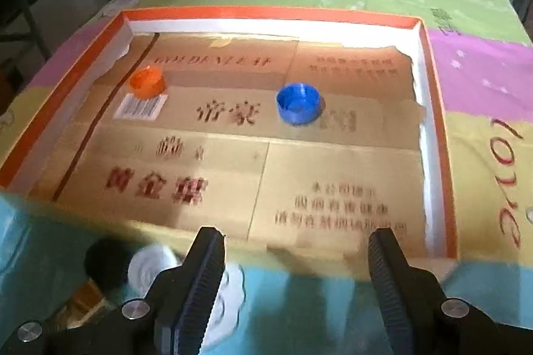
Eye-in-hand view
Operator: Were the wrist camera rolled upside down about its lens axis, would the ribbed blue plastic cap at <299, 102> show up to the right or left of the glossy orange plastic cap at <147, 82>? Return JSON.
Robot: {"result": "left"}
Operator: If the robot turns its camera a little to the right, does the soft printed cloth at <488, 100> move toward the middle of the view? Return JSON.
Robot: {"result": "yes"}
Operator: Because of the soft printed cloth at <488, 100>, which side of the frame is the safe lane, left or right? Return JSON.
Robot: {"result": "left"}
